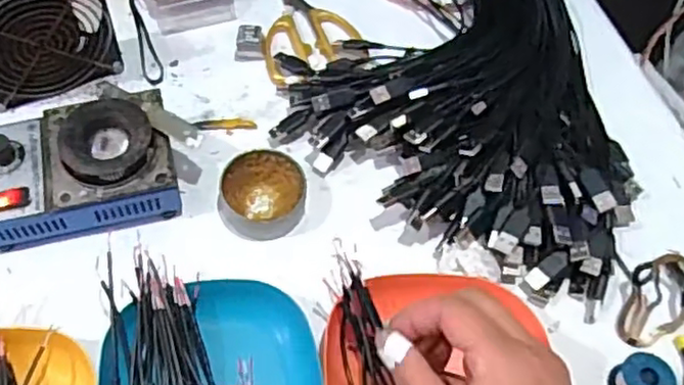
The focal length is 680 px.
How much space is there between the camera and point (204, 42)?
60.4 cm

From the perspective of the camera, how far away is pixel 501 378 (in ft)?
1.06

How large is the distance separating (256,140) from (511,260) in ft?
0.69

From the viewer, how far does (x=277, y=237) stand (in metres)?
0.51

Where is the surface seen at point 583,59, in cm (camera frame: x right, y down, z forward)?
(19.7, -11.4, 60.5)

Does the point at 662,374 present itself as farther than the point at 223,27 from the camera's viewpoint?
No

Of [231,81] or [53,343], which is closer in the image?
[53,343]

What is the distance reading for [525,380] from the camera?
320 millimetres

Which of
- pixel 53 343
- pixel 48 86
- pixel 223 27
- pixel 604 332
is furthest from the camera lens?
pixel 223 27

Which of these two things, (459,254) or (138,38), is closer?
(459,254)

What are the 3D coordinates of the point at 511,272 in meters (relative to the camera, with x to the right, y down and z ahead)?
(0.113, 0.053, 0.501)

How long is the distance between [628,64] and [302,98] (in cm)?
27.6

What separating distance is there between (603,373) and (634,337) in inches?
1.40

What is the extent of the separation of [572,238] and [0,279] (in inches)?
15.85

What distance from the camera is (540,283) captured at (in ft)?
1.63

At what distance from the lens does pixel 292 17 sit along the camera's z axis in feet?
2.02

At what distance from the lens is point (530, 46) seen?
564mm

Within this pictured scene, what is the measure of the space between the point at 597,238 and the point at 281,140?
0.777 ft

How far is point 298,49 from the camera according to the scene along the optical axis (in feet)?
1.95

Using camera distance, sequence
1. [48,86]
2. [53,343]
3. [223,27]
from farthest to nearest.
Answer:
[223,27], [48,86], [53,343]

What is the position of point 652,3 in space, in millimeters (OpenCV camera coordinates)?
(396, -250, 950)

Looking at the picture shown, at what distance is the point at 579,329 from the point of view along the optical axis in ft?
1.62

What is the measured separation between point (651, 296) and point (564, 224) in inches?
3.01
